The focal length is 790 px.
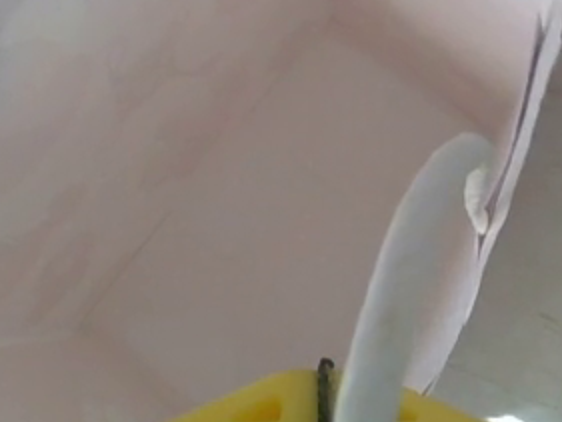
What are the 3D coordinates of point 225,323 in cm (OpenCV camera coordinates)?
(-3.1, 6.2, 45.6)

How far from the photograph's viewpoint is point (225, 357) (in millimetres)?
455

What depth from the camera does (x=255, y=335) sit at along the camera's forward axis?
45.1 centimetres

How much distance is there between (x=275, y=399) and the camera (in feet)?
0.277

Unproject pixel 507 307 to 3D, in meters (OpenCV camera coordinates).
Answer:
(0.111, 0.046, 0.388)

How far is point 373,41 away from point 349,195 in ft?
0.276

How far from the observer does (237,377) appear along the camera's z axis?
1.483 ft

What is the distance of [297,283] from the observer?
44.2 centimetres

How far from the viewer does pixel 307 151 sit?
439 mm

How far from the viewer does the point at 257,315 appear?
0.451 metres

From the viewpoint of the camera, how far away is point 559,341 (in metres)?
0.372

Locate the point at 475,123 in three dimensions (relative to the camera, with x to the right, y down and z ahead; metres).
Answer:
(0.098, -0.045, 0.391)

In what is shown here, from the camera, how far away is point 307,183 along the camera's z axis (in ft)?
1.441

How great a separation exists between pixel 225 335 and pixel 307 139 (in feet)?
0.393

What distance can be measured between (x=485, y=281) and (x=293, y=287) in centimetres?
10.7

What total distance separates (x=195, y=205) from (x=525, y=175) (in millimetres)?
187
